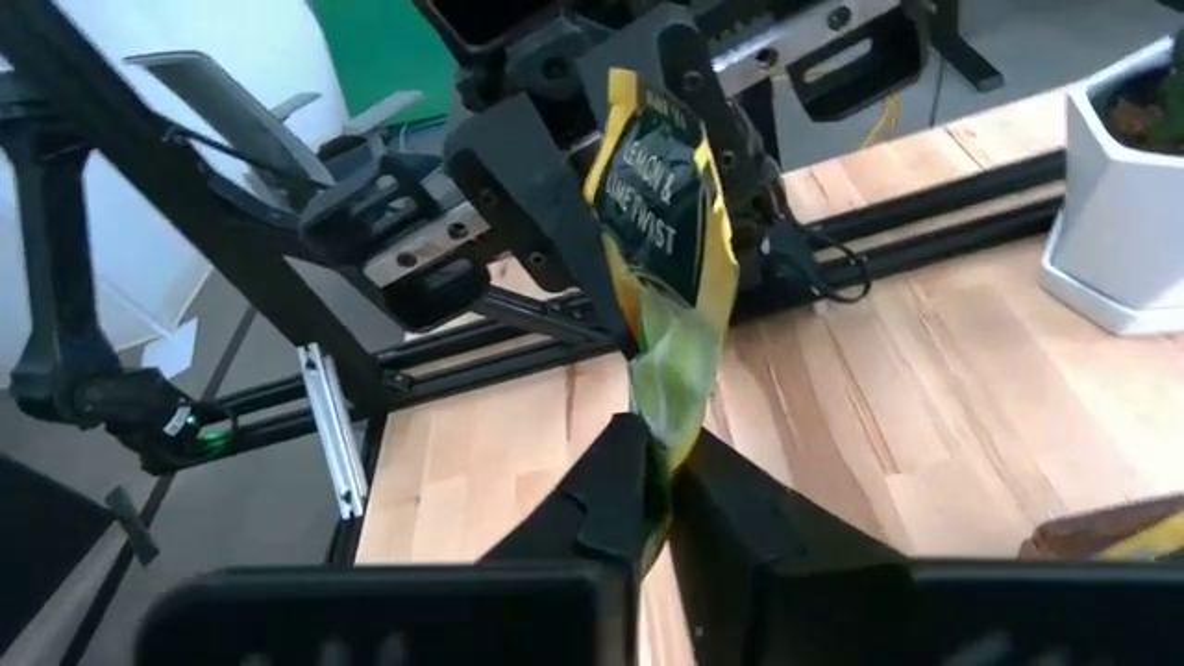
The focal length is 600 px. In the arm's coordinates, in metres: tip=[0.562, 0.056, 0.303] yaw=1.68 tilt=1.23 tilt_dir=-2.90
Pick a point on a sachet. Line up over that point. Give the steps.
Sachet: at (659, 204)
Spot straight below the gripper: below the picture
Error right in the picture ≈ 0.012 m
Error up in the picture ≈ 0.016 m
Picture right, in the arm's axes = (cos(yaw), sin(yaw)) = (cos(1.68), sin(1.68)) = (-0.109, 0.994)
Picture up, in the arm's axes = (-sin(yaw), cos(yaw)) = (-0.994, -0.109)
Move = error right * picture right + error up * picture up = 0.012 * (-0.109, 0.994) + 0.016 * (-0.994, -0.109) = (-0.017, 0.010) m
Target = tip + move = (0.562, 0.056) + (-0.017, 0.010) = (0.545, 0.066) m
Distance to move = sqrt((-0.017)^2 + 0.010^2) = 0.01972 m
Lined up before the move (within 0.02 m)? 0.01972 < 0.02, so yes
